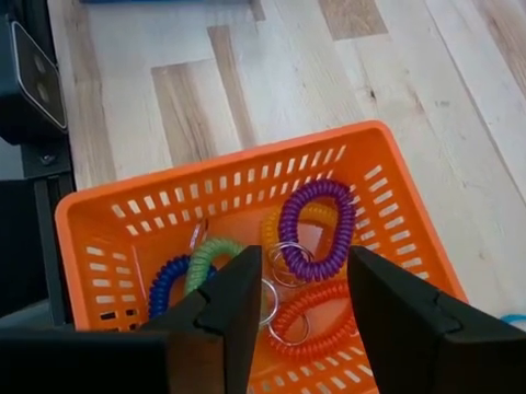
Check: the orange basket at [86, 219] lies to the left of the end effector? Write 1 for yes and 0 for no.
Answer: 1
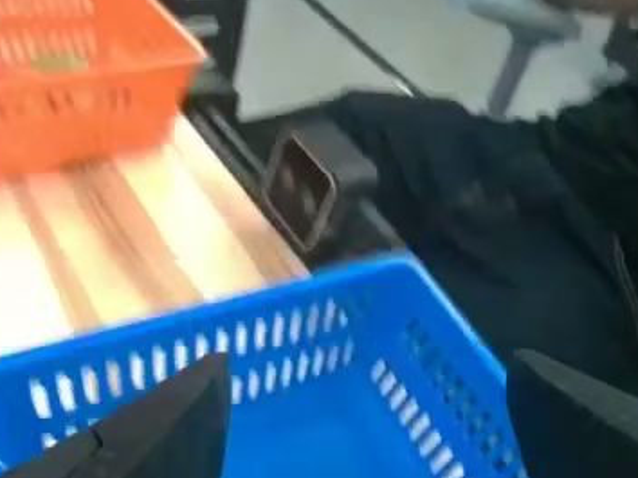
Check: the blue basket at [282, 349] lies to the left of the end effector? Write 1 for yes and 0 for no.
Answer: 1
